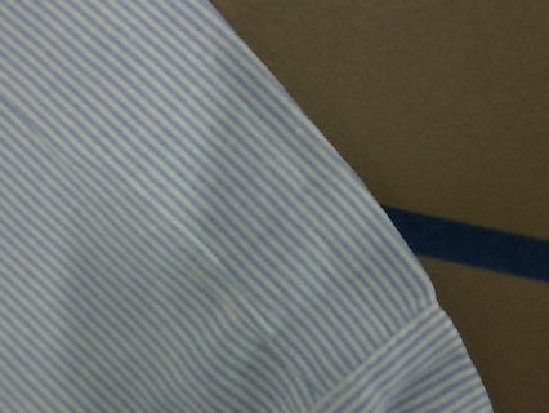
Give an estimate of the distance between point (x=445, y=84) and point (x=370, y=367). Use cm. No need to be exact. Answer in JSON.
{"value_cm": 7}
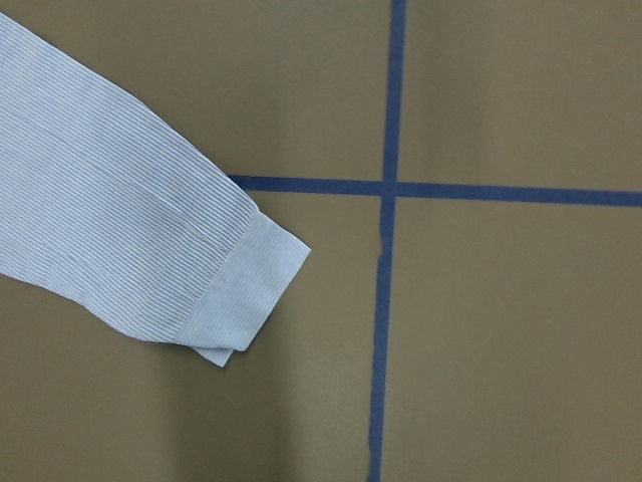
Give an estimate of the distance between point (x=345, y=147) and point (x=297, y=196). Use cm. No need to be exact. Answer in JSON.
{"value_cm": 5}
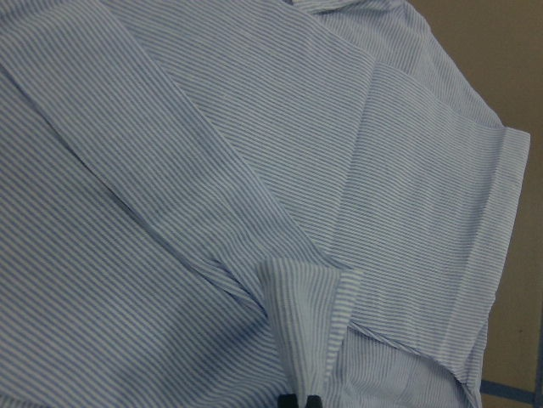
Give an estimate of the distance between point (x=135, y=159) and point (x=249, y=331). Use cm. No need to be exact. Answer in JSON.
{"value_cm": 11}
